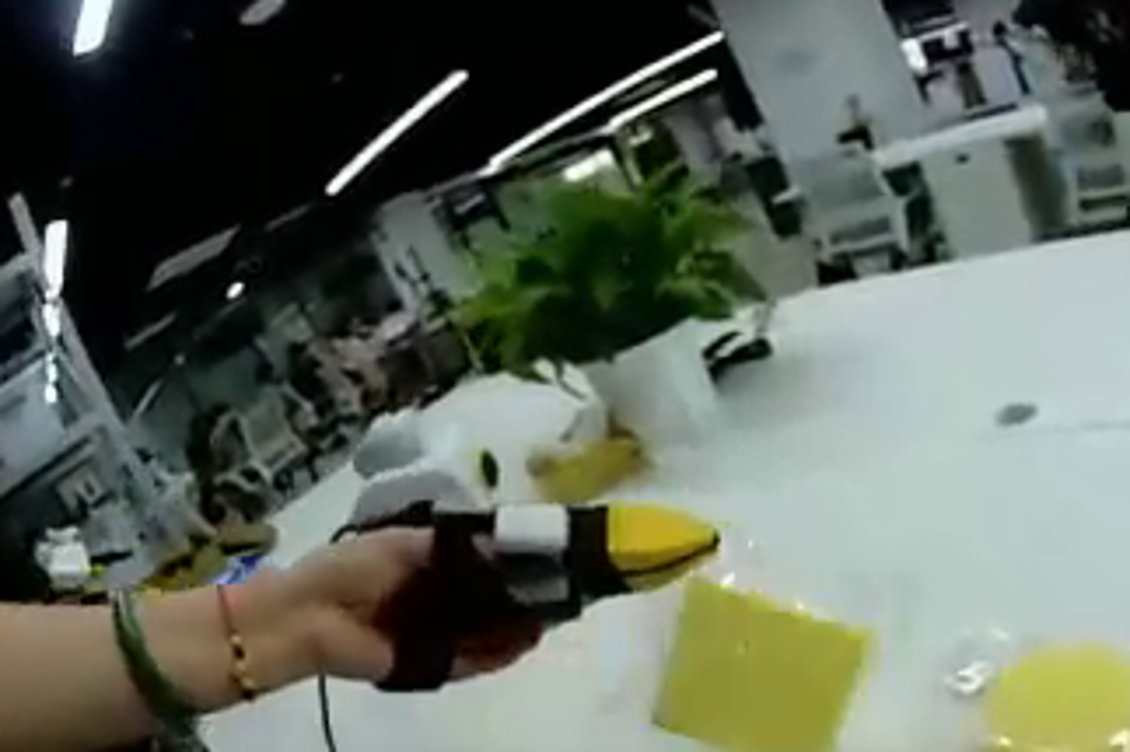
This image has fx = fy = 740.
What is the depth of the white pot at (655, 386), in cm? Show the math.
Actual size ≈ 11.9 cm
Opposite edges: (615, 415), (704, 374)
Size in pixels = √((704 - 615)² + (415 - 374)²) = 98 px
Distance from the camera = focal length · actual size / size in pixels = 740 · 11.9 / 98 = 89.9 cm
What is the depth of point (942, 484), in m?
0.554
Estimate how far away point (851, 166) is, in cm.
311.6
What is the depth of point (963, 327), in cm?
83.2
